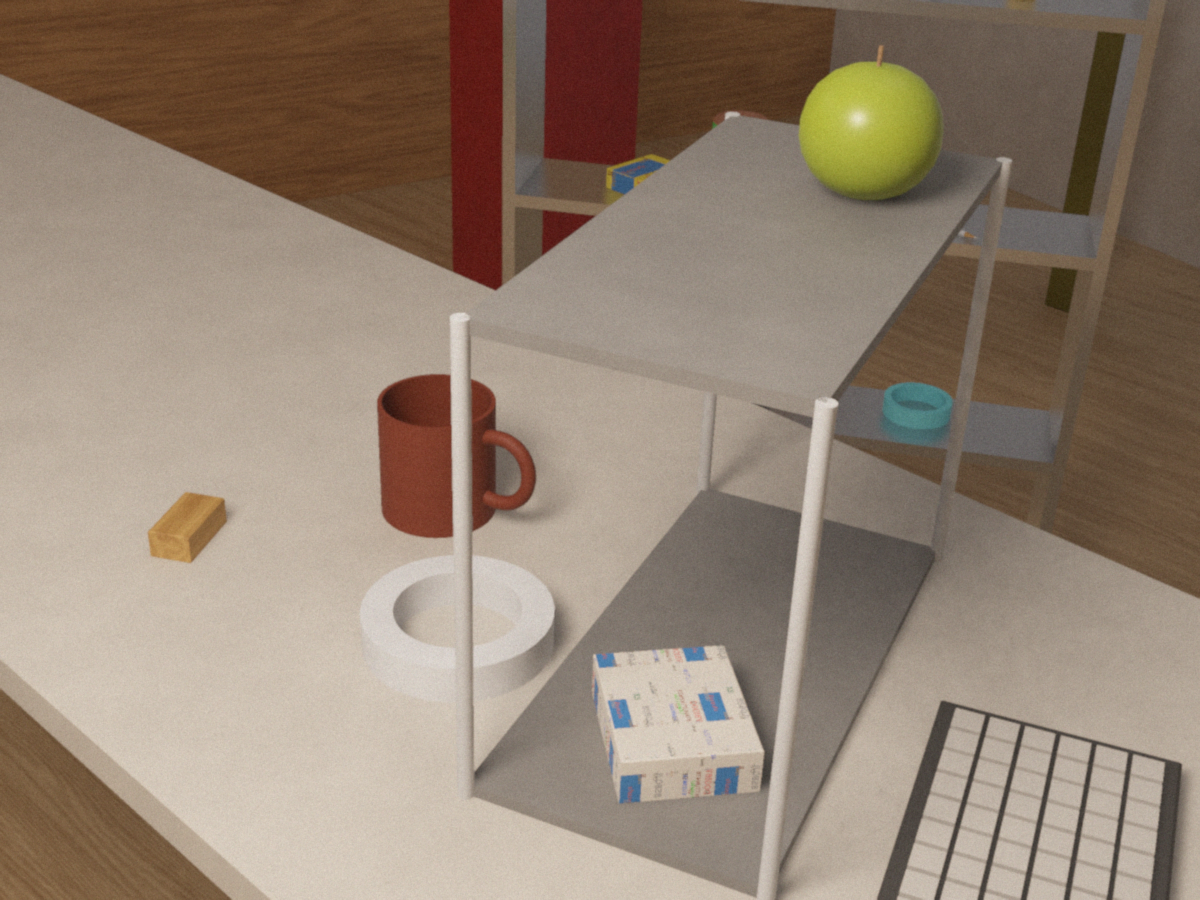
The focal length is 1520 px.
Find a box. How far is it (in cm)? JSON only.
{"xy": [675, 724], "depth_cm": 79.4}
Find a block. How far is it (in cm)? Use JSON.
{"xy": [187, 527], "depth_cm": 97.1}
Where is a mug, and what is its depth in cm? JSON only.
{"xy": [429, 457], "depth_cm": 97.6}
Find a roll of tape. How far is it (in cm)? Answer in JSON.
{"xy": [436, 663], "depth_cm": 85.1}
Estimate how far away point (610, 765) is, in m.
0.80
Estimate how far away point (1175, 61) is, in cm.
339.0
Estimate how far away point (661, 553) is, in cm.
98.6
